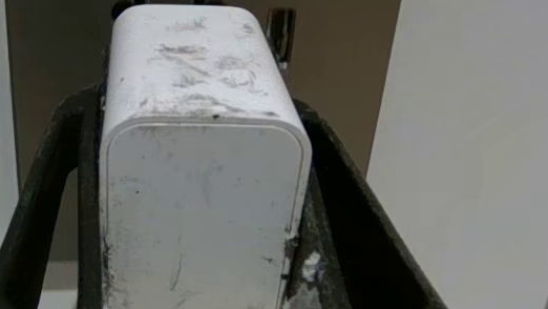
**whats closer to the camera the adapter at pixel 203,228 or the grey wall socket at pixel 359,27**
The adapter is in front.

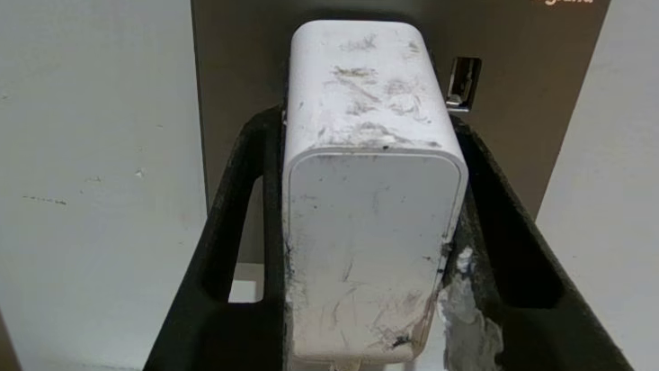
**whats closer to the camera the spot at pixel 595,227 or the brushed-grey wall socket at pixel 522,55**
The brushed-grey wall socket at pixel 522,55 is in front.

